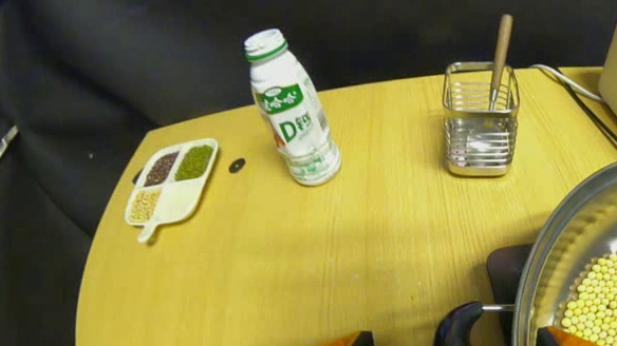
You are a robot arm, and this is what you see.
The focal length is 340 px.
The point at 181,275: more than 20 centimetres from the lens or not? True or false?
True
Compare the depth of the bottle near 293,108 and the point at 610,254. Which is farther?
The bottle near 293,108
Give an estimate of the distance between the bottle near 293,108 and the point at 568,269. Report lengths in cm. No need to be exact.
29 centimetres
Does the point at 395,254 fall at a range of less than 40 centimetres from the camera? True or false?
True
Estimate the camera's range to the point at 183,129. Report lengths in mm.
669 millimetres
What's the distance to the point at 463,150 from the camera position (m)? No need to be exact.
0.33 metres
